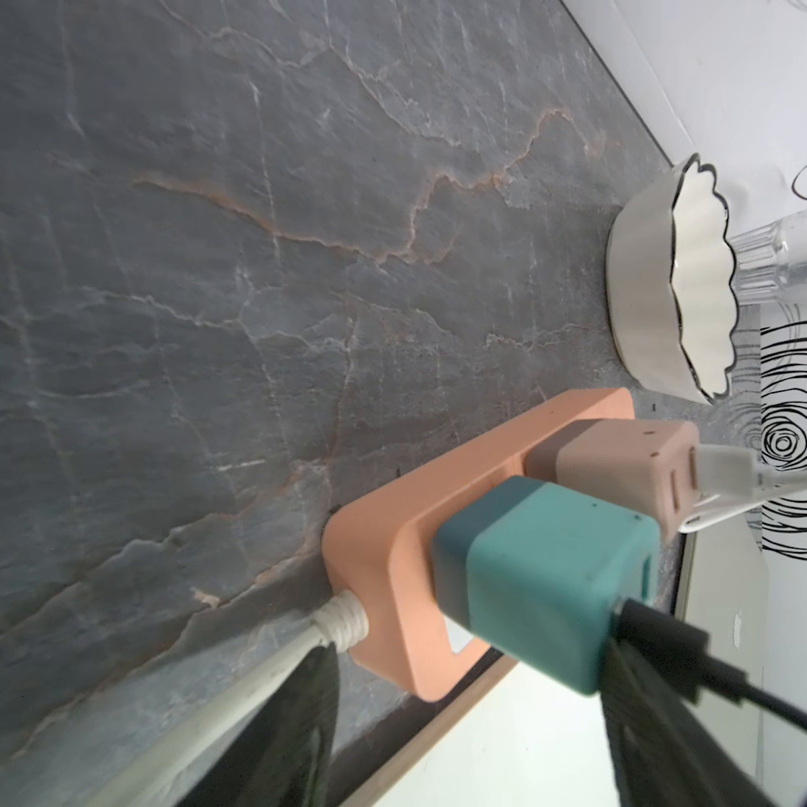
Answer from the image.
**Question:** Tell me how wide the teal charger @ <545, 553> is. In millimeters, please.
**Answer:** about 44 mm

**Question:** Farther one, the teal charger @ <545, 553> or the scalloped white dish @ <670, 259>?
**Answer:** the scalloped white dish

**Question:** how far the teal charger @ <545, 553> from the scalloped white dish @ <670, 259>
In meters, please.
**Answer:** about 0.187 m

